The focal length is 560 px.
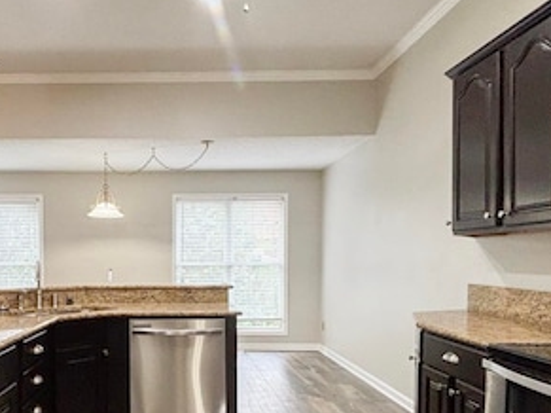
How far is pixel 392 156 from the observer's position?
516cm

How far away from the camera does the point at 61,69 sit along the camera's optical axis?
4913 millimetres

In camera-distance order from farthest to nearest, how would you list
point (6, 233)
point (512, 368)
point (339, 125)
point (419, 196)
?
point (6, 233), point (339, 125), point (419, 196), point (512, 368)

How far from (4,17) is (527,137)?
133 inches

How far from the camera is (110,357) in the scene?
3.39m

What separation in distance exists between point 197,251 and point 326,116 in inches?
119

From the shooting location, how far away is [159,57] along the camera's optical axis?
16.0 feet

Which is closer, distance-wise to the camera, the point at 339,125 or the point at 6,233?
the point at 339,125

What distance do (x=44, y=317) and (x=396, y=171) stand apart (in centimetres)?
317

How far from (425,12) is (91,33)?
2415 mm

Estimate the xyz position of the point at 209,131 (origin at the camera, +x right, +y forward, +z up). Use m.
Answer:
(-0.65, 5.30, 0.68)

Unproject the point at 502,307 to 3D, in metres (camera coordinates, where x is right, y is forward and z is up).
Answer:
(1.22, 3.37, -0.58)

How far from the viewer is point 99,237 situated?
7491 mm

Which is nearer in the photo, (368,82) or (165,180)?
(368,82)

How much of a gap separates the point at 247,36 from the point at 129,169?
3464 millimetres

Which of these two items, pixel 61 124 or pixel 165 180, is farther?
pixel 165 180

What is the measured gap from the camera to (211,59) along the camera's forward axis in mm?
4972

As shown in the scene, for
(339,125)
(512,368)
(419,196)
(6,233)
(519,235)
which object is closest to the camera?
(512,368)

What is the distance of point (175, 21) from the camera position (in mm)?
4168

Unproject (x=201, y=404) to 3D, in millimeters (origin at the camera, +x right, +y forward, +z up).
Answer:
(-482, 3487, -1281)

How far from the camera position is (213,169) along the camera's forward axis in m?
7.62

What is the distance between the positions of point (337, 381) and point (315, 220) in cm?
271

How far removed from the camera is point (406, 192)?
4849 millimetres
